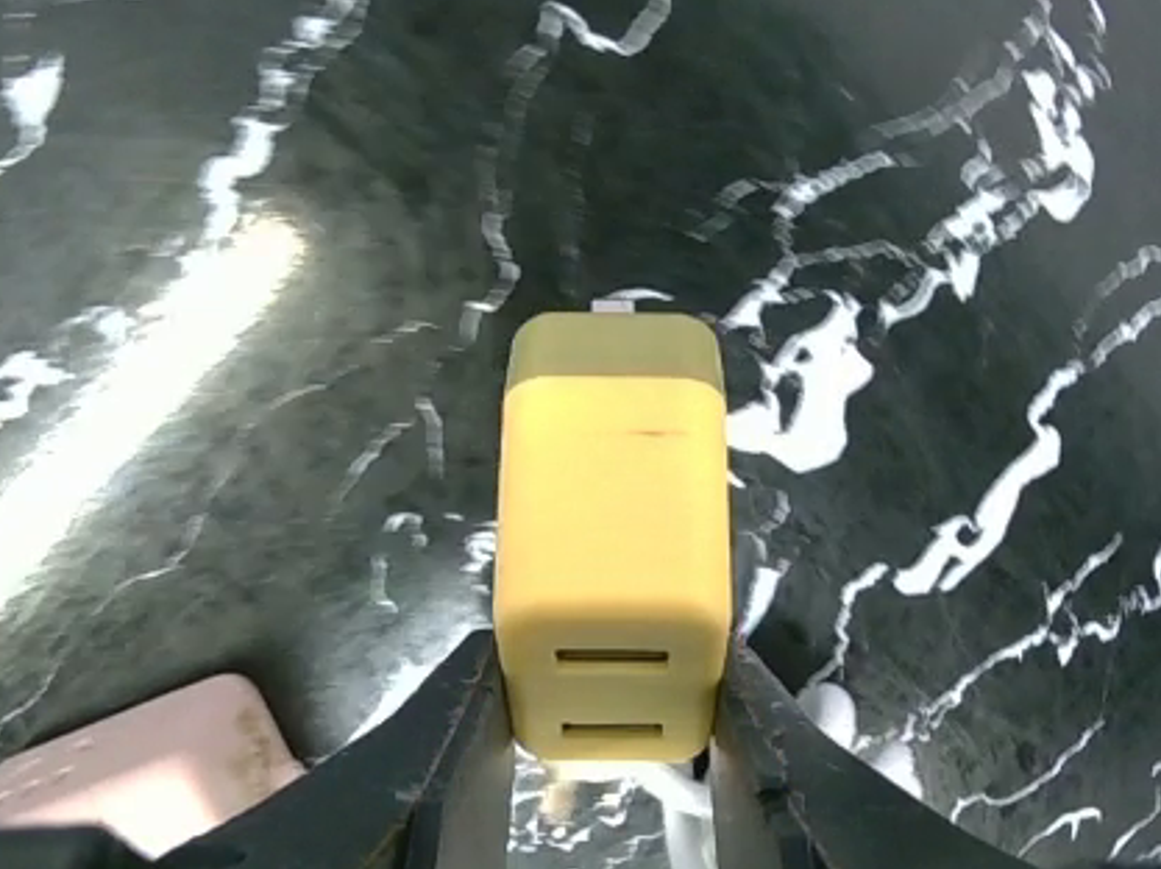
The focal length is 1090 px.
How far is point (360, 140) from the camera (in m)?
0.220
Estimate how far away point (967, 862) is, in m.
0.076
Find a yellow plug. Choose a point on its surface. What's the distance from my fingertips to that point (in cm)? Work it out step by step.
Where the fingertips would meet: at (616, 675), depth ≈ 14.9 cm
Yellow plug: at (611, 494), depth ≈ 12.5 cm
Ahead = object depth - fingertip depth = 12.5 - 14.9 = -2.4 cm
Right of the fingertips ≈ 0.0 cm
Down from the fingertips ≈ -2.4 cm
Straight-line distance = sqrt(ahead^2 + right^2 + down^2) = sqrt((-2.4)^2 + 0.0^2 + (-2.4)^2) = 3.4 cm
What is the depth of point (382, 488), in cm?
23.6
